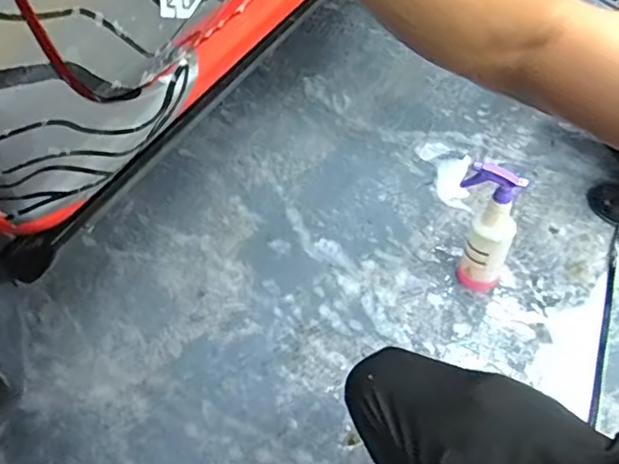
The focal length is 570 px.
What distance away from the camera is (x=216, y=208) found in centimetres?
132.3

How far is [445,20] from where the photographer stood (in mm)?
307

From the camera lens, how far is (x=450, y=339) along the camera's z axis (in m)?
1.072

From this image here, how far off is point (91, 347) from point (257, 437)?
0.372 m

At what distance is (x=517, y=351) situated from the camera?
3.418 ft

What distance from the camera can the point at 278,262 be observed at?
1218mm

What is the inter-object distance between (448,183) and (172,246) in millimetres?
664

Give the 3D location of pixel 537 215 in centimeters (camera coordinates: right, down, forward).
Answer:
(51.9, -3.7, 129.0)

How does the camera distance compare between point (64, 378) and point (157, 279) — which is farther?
point (157, 279)

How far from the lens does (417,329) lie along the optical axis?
109.3 centimetres

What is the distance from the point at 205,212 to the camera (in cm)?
131.3

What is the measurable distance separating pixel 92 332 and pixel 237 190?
0.460m

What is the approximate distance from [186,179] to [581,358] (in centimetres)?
94.8

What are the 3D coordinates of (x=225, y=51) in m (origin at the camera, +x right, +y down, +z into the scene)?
(-0.087, -0.187, 0.585)

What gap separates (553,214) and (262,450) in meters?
0.823

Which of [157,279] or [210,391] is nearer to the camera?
[210,391]

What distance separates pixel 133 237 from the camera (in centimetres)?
127.0

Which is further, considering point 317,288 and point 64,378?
point 317,288

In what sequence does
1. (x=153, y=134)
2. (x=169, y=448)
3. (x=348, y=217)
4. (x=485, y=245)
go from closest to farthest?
(x=153, y=134) < (x=169, y=448) < (x=485, y=245) < (x=348, y=217)

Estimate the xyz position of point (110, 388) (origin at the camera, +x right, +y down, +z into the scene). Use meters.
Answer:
(-0.360, 0.282, 1.025)

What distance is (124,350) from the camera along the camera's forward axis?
3.530ft

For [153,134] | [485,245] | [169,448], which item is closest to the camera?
[153,134]

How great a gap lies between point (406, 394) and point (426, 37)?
48.6cm
